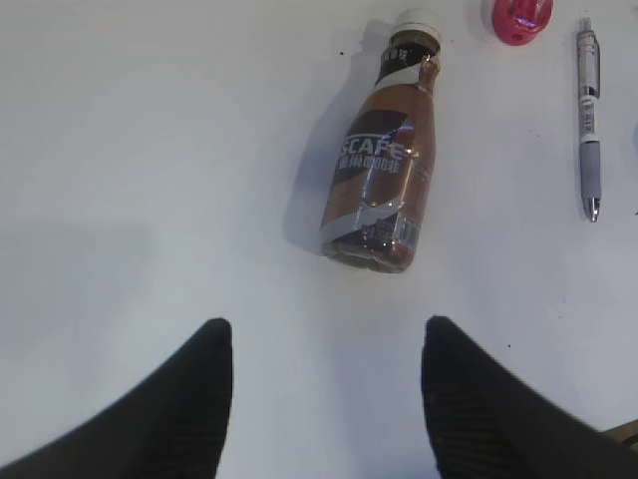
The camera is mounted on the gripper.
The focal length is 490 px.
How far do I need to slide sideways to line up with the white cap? right 0.061 meters
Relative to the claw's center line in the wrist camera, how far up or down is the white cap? up 0.080 meters
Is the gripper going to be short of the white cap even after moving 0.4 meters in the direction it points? no
